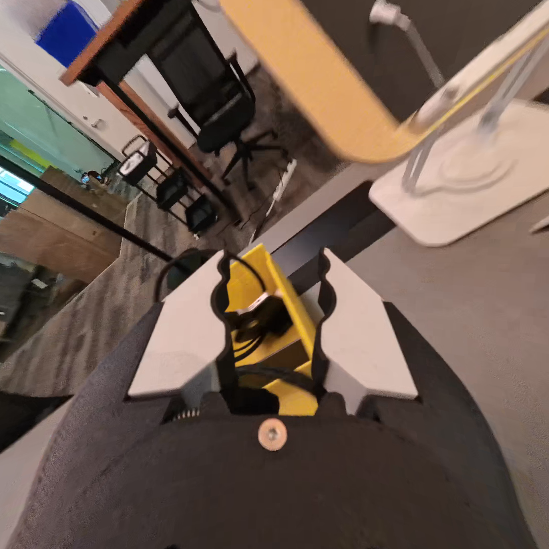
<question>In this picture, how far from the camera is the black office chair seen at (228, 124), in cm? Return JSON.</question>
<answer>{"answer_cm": 170.9}</answer>
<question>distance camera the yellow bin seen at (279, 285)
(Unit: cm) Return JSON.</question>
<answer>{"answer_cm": 27.8}</answer>
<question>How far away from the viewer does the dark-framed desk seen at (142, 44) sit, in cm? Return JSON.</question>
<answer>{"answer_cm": 98.8}</answer>
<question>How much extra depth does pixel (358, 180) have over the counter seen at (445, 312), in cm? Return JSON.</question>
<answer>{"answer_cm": 16.4}</answer>
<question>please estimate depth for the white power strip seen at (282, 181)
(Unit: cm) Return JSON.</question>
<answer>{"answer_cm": 151.5}</answer>
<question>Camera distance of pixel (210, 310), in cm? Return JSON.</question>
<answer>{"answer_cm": 8.7}</answer>
